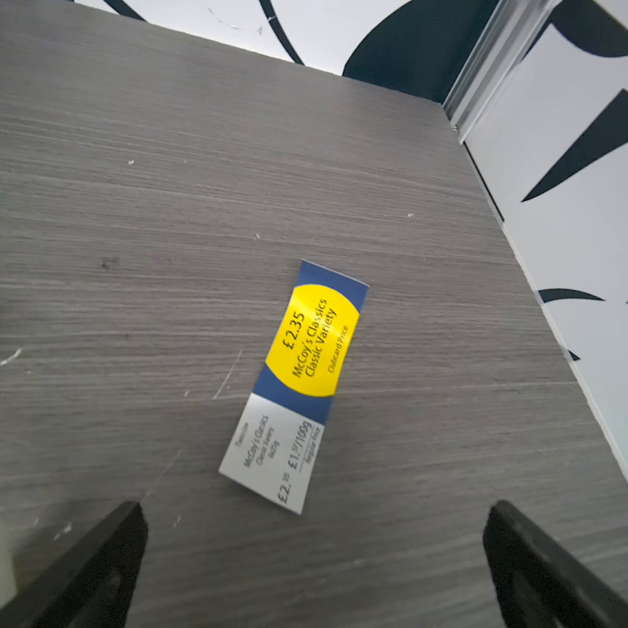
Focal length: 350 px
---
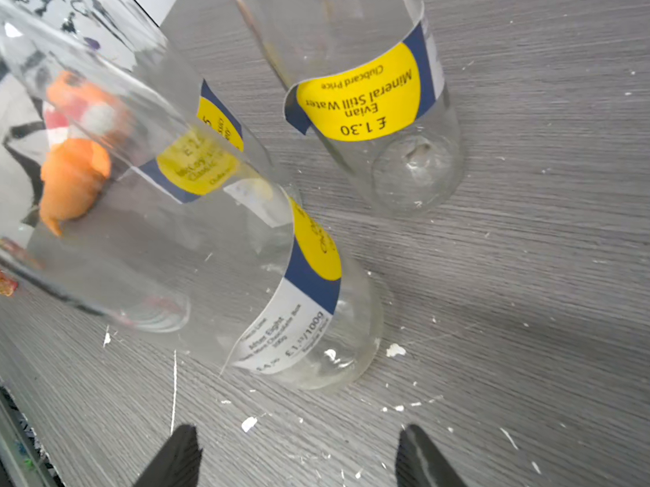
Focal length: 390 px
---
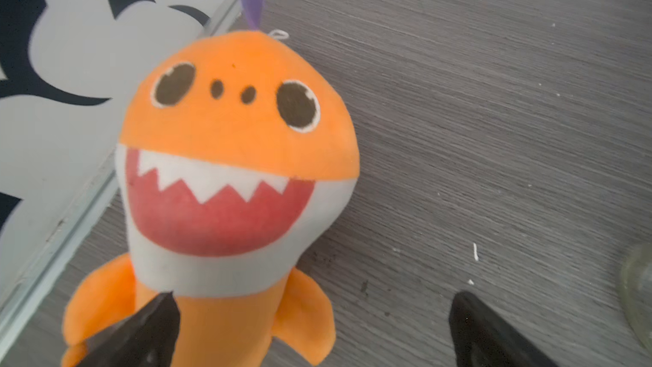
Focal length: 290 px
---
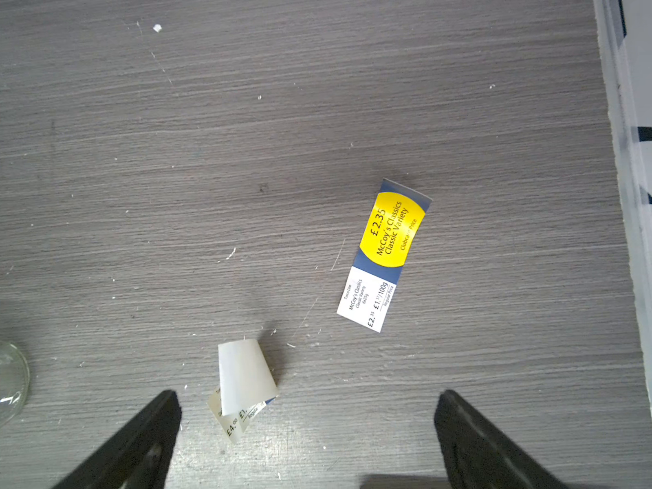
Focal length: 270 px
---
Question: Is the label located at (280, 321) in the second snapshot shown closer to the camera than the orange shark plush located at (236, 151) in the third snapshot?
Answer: No

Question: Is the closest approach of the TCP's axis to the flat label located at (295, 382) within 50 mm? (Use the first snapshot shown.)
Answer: Yes

